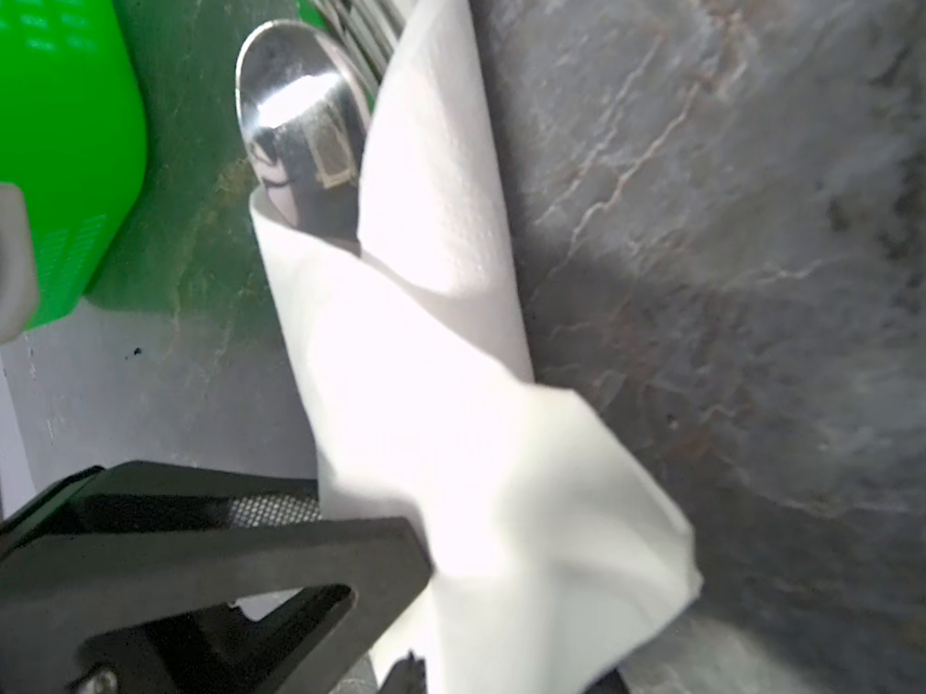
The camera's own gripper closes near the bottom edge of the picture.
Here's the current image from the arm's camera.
sideways move needed to align with the spoon (cm)? Tell me briefly. 4.0 cm left.
Still short of the spoon after the jaws advance 3.7 cm straight ahead? Write 1 for yes and 0 for no. 1
wrist view, how much up or down to line the jaws with the spoon (cm)? Tell me briefly. Shift 7.4 cm up to line up.
